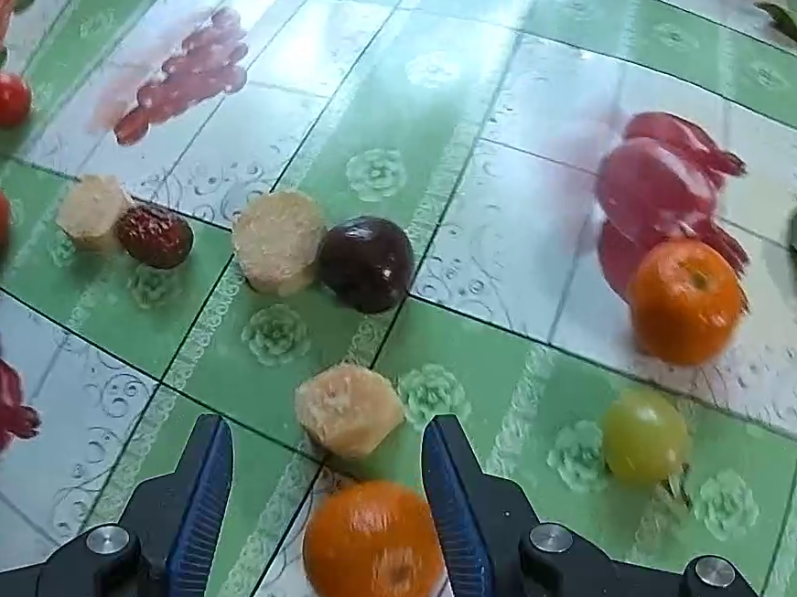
Prompt: When the red tomato seen at <5, 100> is dragged toward the photo's centre, which side of it leads, left or right?
Response: Right.

Prompt: If the red tomato seen at <5, 100> slid steadily rightward across the picture while the beige fruit chunk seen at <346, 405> stayed put, would their side-to-side gap shrink at first?
Response: Yes.

Prompt: If the beige fruit chunk were put where the red tomato seen at <5, 100> is and the red tomato seen at <5, 100> where the beige fruit chunk is, would the red tomato seen at <5, 100> be moving away from the camera?
Response: No.

Prompt: Would it be accurate to say the beige fruit chunk is farther from the camera than the red tomato seen at <5, 100>?
Response: No.

